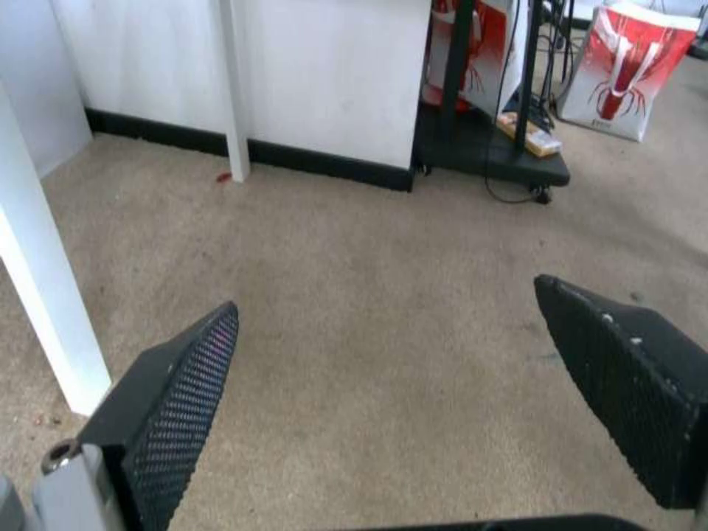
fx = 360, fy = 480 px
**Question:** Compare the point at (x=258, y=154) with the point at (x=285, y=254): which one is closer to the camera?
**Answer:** The point at (x=285, y=254)

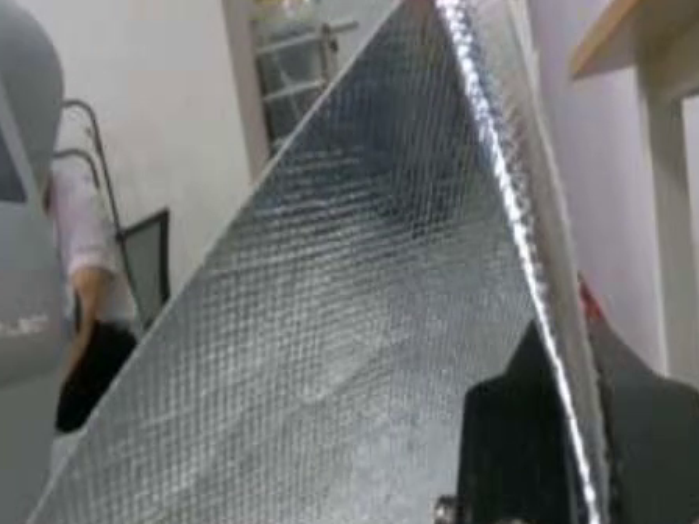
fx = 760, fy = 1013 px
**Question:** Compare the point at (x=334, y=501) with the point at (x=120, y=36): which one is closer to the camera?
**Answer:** The point at (x=334, y=501)

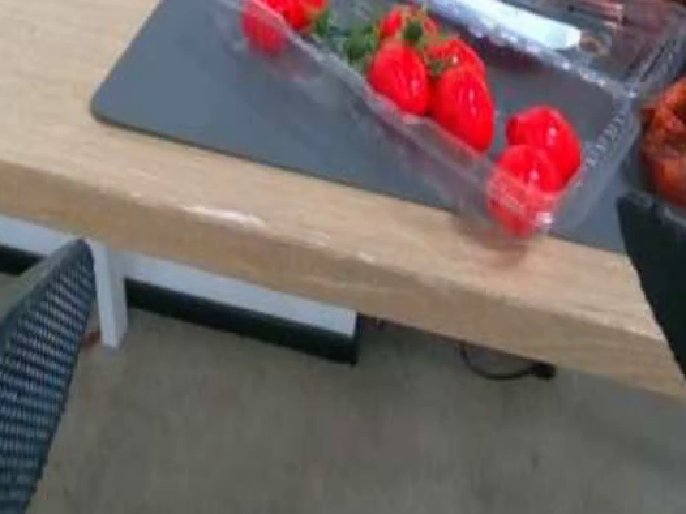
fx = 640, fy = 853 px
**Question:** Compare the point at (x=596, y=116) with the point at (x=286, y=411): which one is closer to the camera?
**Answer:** The point at (x=596, y=116)

